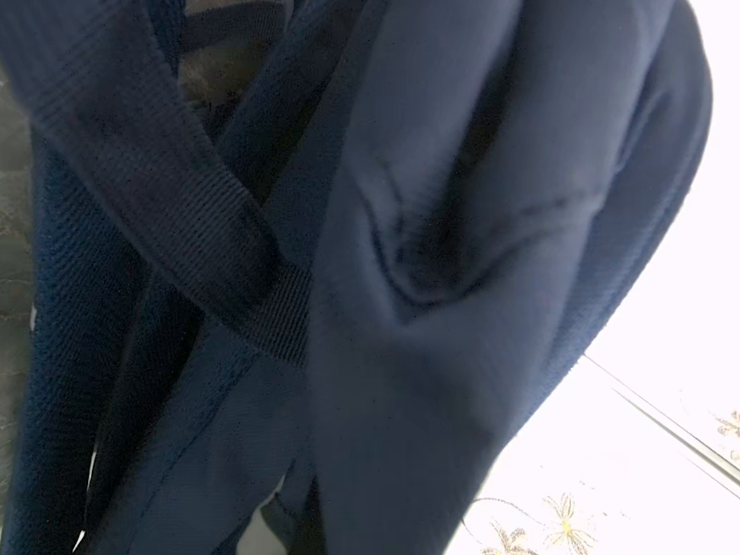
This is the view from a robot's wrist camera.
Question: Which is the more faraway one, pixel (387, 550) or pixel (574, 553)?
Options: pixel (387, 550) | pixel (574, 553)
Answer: pixel (574, 553)

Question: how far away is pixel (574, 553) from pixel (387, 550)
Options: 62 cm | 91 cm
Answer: 91 cm

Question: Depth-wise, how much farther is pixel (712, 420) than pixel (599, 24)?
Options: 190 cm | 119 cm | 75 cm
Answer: 75 cm

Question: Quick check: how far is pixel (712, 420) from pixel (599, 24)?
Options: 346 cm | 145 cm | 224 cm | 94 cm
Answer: 94 cm

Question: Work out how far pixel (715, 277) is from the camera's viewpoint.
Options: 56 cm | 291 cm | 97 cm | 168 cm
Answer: 56 cm

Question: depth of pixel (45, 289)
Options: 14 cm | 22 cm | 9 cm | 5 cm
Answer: 14 cm

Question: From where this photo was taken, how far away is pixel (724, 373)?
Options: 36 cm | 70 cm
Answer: 70 cm

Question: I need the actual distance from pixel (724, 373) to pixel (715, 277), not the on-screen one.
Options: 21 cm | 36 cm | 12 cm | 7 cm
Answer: 21 cm

